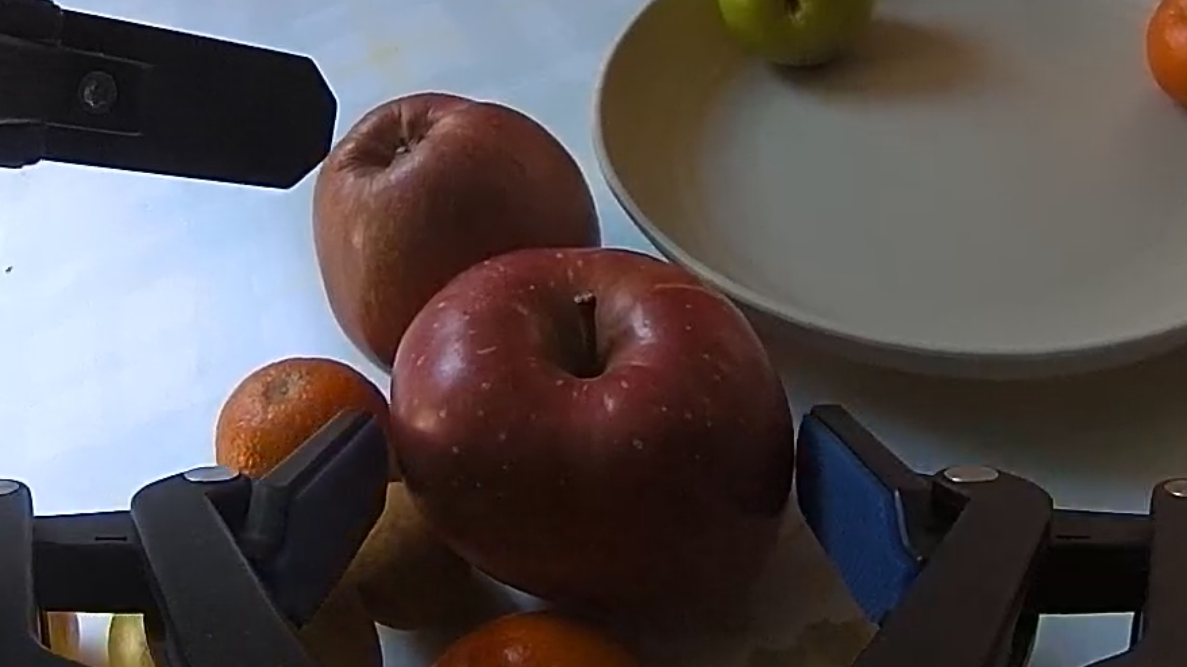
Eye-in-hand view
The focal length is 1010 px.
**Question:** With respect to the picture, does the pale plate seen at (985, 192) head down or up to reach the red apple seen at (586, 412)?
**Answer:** down

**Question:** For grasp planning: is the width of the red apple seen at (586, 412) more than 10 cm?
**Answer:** no

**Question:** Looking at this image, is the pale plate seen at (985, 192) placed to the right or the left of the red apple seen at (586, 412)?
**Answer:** right

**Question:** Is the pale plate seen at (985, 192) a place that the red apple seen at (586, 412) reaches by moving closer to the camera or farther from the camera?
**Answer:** farther

